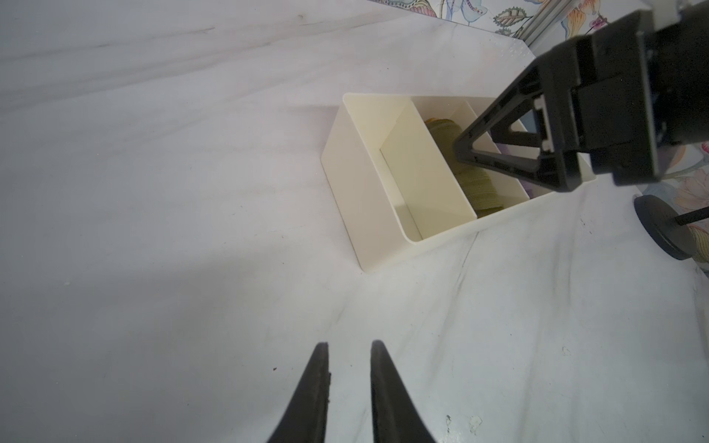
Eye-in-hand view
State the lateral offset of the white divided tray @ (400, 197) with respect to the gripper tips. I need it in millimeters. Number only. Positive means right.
52
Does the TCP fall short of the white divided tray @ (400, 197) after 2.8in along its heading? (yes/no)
yes
